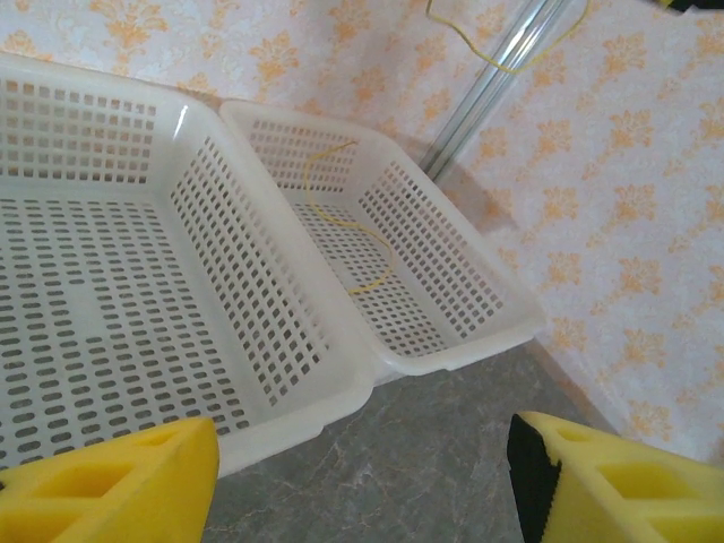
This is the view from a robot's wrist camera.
(1) How far does the camera sit from the spot at (713,292), in centimetres? Just the number.
Solution: 51.6
(2) Give me the depth of the basket at (362,243). Use centimetres. Just the number.
Solution: 58.4
(3) How much more remote from the camera is the spot at (463,67) than the spot at (218,154), in centimetres? Just the number.
Solution: 23.0
(4) At what distance from the camera does the spot at (162,31) appear, in centimetres? Just the number.
Solution: 38.6
(5) How far does the camera sit from the spot at (646,283), in centimetres? Just the number.
Solution: 56.4
